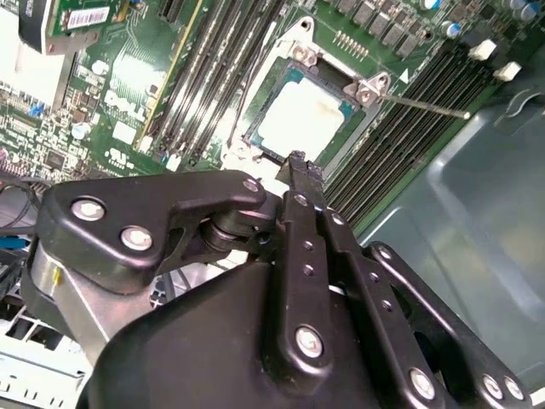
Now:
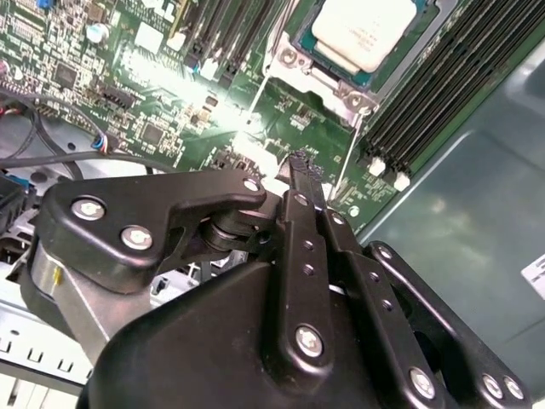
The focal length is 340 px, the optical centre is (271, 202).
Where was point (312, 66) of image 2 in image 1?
[261, 157]
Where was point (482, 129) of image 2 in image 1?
[408, 206]
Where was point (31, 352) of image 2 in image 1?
[27, 392]
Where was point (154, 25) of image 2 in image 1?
[128, 124]
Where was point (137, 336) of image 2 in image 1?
on the gripper
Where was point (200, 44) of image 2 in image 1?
[166, 141]
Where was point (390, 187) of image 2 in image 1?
hidden
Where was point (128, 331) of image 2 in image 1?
on the gripper
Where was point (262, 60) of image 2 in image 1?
[220, 149]
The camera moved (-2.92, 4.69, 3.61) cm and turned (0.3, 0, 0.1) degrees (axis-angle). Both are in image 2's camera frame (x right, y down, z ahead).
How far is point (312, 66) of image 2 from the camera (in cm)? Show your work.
Match in image 1: (261, 157)
Lens distortion: small
Without the rotation = (261, 157) rotated by (-0.3, 0, -0.1) degrees = (261, 159)
Disparity in y = 159 − 66 = 93 px
Pixels from centre = 159 − 202 = -43 px
Depth = (focal length × move down − pixels from centre × move ahead) / disparity = (340 × 4.69 − (-43) × 3.61) / 93 = (1594.6 − (-155.23)) / 93 = 1749.83 / 93 = 18.8 cm
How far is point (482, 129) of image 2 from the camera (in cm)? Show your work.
Match in image 1: (408, 206)
Lens distortion: small
Without the rotation = (408, 206) rotated by (-0.3, 0, -0.1) degrees = (408, 208)
Disparity in y = 208 − 129 = 79 px
Pixels from centre = 208 − 202 = 6 px
Depth = (focal length × move down − pixels from centre × move ahead) / disparity = (340 × 4.69 − 6 × 3.61) / 79 = (1594.6 − 21.66) / 79 = 1572.94 / 79 = 19.9 cm
